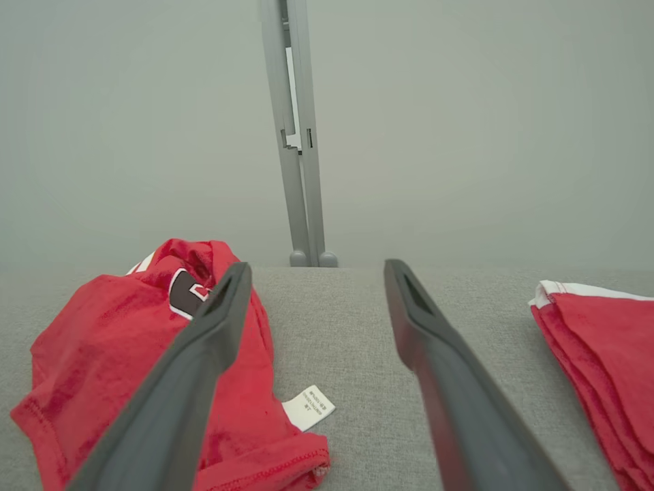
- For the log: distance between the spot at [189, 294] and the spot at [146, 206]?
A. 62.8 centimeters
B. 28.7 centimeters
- A. 62.8 centimeters
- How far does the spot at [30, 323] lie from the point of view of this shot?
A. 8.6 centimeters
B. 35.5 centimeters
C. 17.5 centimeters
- B. 35.5 centimeters
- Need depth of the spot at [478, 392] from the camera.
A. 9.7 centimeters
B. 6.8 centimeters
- B. 6.8 centimeters
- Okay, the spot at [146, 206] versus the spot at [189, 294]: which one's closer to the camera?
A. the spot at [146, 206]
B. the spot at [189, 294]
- B. the spot at [189, 294]
